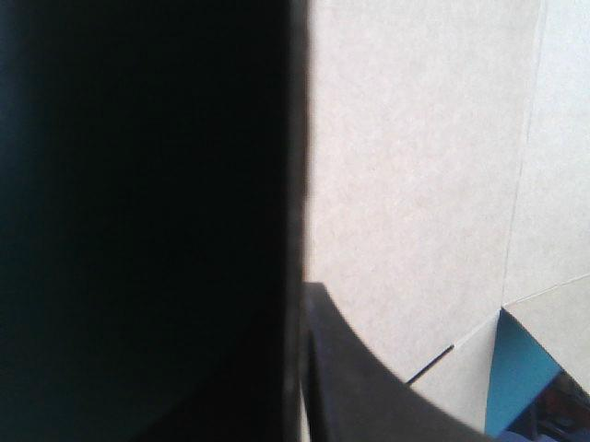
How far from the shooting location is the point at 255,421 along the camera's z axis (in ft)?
0.20

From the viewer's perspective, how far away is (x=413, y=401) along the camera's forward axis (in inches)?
2.64

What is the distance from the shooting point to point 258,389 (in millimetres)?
72

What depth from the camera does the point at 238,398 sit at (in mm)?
69

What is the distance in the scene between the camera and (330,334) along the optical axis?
0.09m

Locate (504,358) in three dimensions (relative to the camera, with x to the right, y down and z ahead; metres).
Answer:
(0.141, 0.106, 0.304)

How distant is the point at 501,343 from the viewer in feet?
0.98

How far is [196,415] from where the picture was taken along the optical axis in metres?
0.06

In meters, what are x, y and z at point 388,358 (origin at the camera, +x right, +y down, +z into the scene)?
(0.047, 0.079, 0.224)

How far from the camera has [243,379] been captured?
2.95 inches

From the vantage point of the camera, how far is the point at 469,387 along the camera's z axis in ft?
0.94

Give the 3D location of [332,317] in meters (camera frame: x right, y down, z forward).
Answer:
(0.009, 0.025, 0.096)
